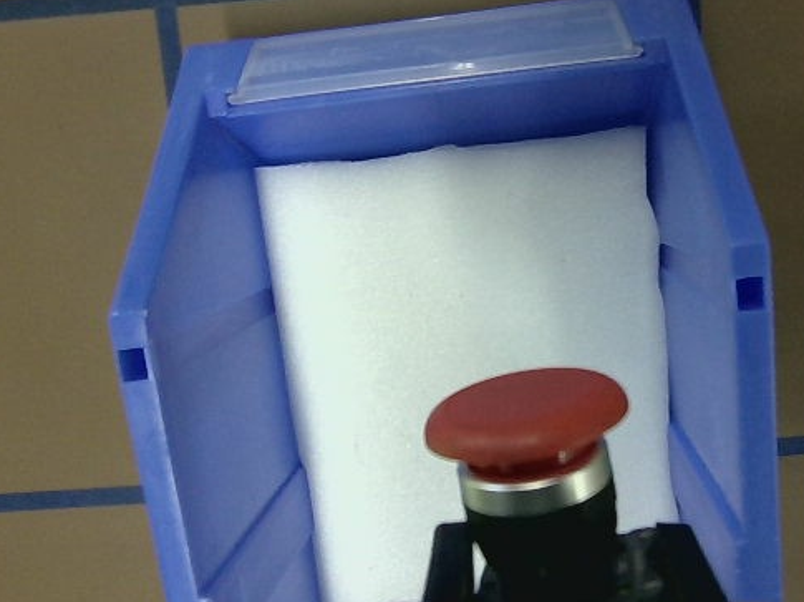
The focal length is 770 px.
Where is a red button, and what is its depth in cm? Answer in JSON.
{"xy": [519, 425], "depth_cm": 14.1}
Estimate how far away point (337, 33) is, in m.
0.31
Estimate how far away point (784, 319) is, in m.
0.38
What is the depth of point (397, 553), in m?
0.36
